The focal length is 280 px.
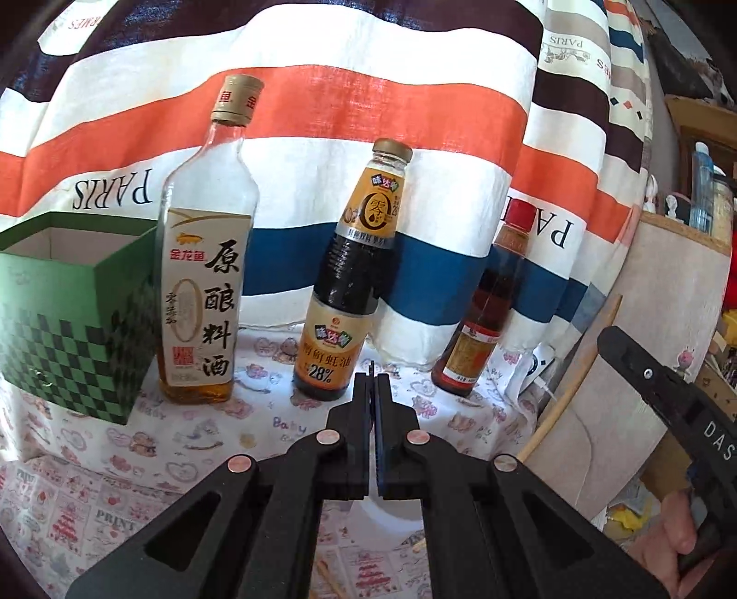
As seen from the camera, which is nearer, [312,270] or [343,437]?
[343,437]

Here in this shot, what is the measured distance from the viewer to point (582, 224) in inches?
10.13

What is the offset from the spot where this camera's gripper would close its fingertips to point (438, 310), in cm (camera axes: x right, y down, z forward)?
(6.1, -3.3, 10.2)

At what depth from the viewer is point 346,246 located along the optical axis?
0.223 meters

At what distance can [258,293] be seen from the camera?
0.825 ft

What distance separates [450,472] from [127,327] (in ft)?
0.731

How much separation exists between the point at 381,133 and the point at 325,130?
5.0 centimetres

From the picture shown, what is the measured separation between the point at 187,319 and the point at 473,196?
22.9 centimetres

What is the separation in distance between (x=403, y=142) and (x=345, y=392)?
9.93 inches

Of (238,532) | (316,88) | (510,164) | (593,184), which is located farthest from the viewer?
(593,184)

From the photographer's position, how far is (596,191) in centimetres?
27.1

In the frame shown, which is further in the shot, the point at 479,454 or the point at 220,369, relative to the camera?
the point at 479,454

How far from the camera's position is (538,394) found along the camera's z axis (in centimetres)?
38.9

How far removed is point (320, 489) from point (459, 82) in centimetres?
26.8

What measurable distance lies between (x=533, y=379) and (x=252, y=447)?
0.390 m

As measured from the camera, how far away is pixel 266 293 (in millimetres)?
255

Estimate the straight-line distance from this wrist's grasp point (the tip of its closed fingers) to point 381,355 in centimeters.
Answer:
13.2

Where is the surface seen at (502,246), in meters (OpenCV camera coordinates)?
(0.159, -0.072, 0.298)

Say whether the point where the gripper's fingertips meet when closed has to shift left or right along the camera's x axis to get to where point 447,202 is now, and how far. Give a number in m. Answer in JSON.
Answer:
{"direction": "right", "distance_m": 0.062}

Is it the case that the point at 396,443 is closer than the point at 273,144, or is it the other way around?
the point at 396,443

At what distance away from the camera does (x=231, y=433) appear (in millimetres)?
208

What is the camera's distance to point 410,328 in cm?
24.0

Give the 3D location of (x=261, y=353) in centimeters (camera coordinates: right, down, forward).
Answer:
(-12.0, 5.3, 30.6)

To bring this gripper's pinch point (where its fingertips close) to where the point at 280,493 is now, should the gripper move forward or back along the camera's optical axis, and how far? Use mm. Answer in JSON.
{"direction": "back", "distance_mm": 76}

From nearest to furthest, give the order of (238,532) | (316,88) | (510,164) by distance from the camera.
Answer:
(238,532) → (316,88) → (510,164)

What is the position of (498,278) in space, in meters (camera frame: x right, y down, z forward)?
(0.155, -0.034, 0.307)

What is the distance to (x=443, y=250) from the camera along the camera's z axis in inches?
8.38
